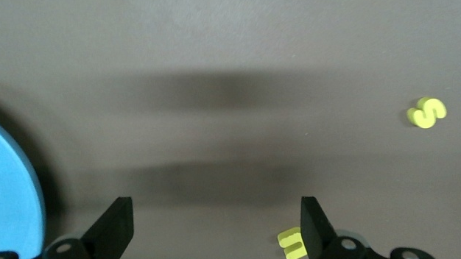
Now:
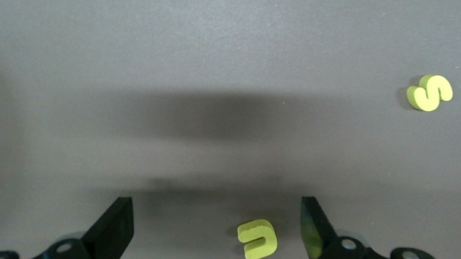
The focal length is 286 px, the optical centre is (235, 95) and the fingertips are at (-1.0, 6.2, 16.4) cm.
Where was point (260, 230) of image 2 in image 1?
[297, 237]
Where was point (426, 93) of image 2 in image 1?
[424, 114]
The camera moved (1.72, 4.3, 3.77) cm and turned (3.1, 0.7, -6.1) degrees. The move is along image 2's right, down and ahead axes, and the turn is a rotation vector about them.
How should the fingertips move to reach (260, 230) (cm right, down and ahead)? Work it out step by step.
Same point in image 1: (297, 237)
Lens distortion: small
Without the rotation = (297, 237) rotated by (-3.1, -0.7, 6.1) degrees = (278, 262)
Parallax in y = 262 − 230 = 32 px
Pixels from centre = 262 − 95 = 167 px
Depth = (focal length × move down − pixels from centre × move ahead) / parallax = (286 × 4.3 − 167 × 3.77) / 32 = (1229.8 − 629.59) / 32 = 600.21 / 32 = 18.8 cm
Right of the camera = (x − centre x) × depth / focal length = (260 − 235) × 18.8 / 286 = 1.6 cm
Down from the camera = (y − centre y) × depth / focal length = (230 − 95) × 18.8 / 286 = 8.9 cm
Offset = (right, down, depth) − fingertips = (1.6, 8.9, 18.8) − (-1.0, 6.2, 16.4) = (2.6, 2.7, 2.4) cm
Between the fingers? no
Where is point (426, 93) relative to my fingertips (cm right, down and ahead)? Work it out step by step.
Same point in image 1: (424, 114)
Lens distortion: small
Without the rotation = (424, 114) rotated by (-3.1, -0.7, 6.1) degrees = (416, 149)
Parallax in y = 149 − 93 = 56 px
Pixels from centre = 149 − 95 = 54 px
Depth = (focal length × move down − pixels from centre × move ahead) / parallax = (286 × 4.3 − 54 × 3.77) / 56 = (1229.8 − 203.58) / 56 = 1026.22 / 56 = 18.3 cm
Right of the camera = (x − centre x) × depth / focal length = (426 − 235) × 18.3 / 286 = 12.2 cm
Down from the camera = (y − centre y) × depth / focal length = (93 − 95) × 18.3 / 286 = -0.1 cm
Offset = (right, down, depth) − fingertips = (12.2, -0.1, 18.3) − (-1.0, 6.2, 16.4) = (13.2, -6.3, 1.9) cm
Between the fingers? no
